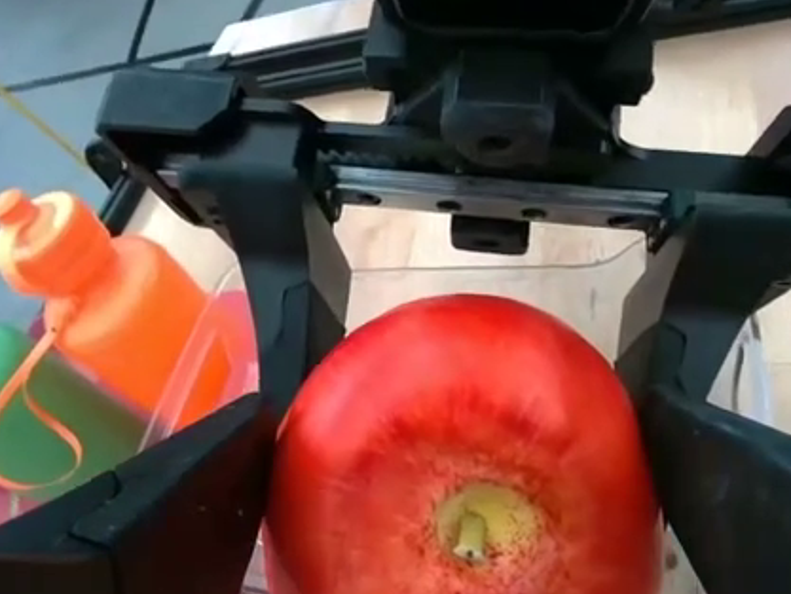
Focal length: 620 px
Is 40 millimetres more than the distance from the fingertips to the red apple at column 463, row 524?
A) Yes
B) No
A) Yes
